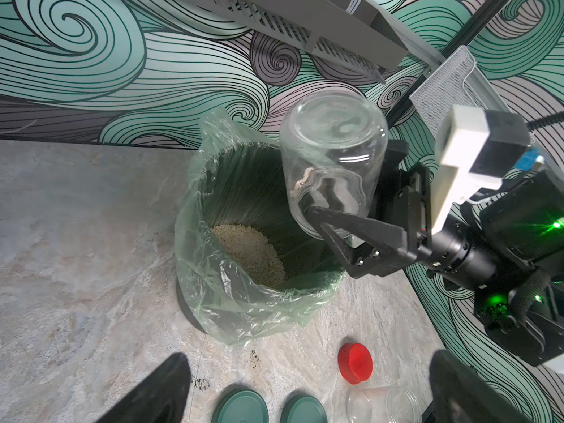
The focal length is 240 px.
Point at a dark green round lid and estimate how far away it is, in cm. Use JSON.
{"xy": [240, 414], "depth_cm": 36.9}
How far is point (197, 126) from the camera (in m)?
0.558
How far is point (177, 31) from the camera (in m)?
0.401
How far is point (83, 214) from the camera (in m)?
0.397
